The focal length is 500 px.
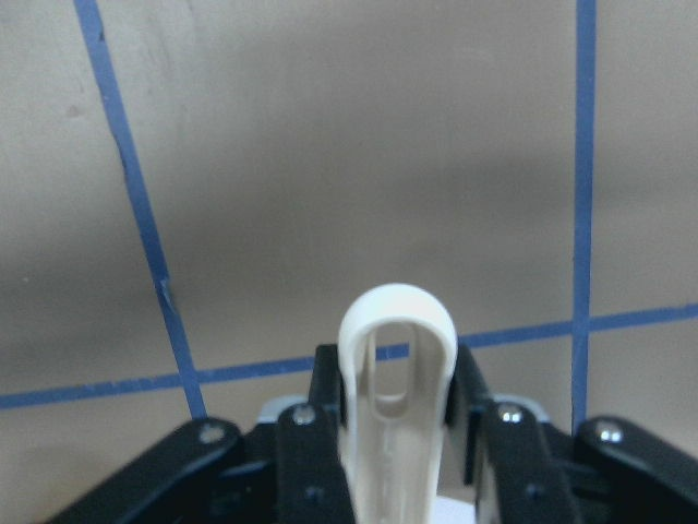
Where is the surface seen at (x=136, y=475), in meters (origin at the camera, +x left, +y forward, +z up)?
(0.040, 0.092, -0.039)

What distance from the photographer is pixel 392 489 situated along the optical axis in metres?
0.176

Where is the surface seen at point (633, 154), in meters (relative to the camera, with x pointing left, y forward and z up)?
(-0.155, 0.280, 0.059)

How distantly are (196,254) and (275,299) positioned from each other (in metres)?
0.052

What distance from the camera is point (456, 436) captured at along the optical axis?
13.7cm

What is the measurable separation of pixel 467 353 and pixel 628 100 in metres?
0.204

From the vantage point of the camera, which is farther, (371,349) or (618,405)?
(618,405)

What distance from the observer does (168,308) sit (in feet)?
0.988

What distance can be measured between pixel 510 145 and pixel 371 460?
0.601ft

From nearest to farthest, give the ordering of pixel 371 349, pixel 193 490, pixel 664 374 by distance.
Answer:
pixel 193 490 < pixel 371 349 < pixel 664 374

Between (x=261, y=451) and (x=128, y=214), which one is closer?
(x=261, y=451)

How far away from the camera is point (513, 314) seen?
306 mm

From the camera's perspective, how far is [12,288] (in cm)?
29.1

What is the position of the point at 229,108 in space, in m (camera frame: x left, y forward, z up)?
(0.065, 0.264, 0.079)

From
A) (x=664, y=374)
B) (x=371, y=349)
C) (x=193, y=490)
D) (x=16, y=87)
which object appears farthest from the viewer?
(x=664, y=374)

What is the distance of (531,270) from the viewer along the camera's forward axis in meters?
0.297

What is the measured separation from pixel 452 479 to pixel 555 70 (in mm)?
246

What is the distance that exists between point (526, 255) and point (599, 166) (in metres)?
0.063

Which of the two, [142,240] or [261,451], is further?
[142,240]

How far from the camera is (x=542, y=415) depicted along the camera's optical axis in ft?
0.372

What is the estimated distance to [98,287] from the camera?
29.4 cm

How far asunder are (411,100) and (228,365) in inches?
7.52

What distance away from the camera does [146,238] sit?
285 mm
